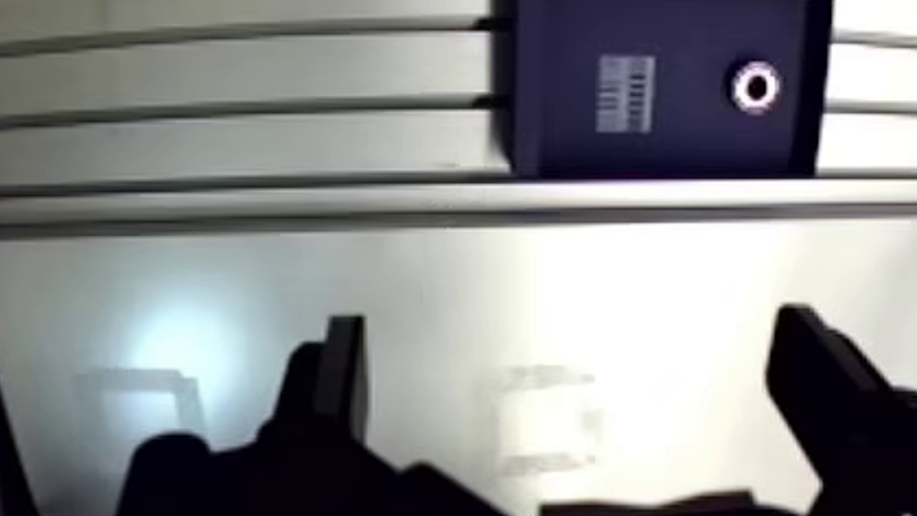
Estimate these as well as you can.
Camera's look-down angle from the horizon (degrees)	68°
